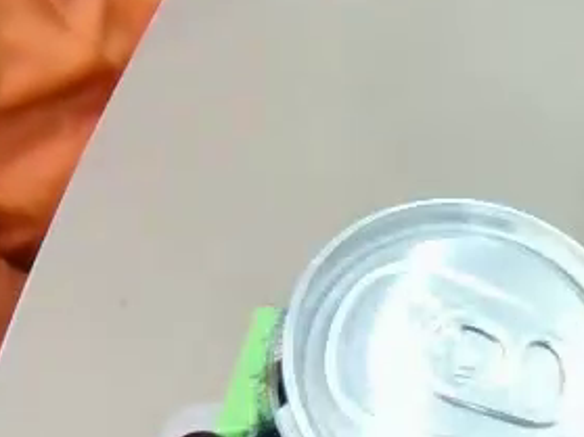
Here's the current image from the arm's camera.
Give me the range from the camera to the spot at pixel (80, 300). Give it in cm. 29.1 cm or so.
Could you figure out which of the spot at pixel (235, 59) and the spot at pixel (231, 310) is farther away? Probably the spot at pixel (235, 59).
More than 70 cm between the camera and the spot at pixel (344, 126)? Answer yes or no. no
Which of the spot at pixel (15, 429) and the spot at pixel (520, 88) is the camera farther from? The spot at pixel (520, 88) is the more distant one.
